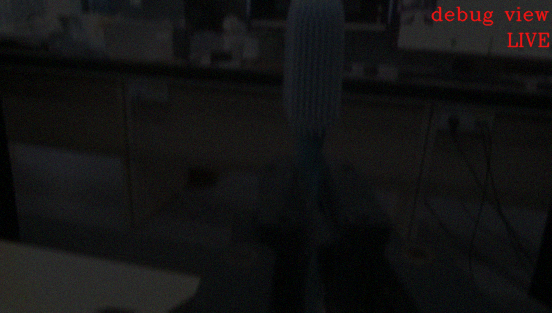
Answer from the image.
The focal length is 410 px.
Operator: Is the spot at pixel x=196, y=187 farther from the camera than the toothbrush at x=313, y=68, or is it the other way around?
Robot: spot at pixel x=196, y=187
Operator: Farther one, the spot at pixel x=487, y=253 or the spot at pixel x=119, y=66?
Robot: spot at pixel x=487, y=253
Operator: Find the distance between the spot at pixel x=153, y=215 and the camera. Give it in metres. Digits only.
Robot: 1.90
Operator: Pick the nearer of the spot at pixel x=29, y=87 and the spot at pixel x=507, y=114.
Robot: spot at pixel x=507, y=114
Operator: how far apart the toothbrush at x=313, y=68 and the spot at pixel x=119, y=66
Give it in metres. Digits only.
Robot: 1.10
